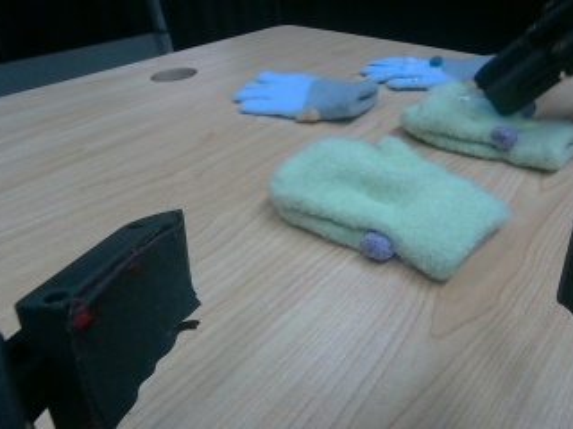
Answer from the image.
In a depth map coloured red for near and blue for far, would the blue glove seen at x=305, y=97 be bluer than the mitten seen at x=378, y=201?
Yes

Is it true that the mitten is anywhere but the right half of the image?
No

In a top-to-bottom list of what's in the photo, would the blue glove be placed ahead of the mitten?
Yes

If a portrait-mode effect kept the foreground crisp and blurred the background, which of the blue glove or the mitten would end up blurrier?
The blue glove

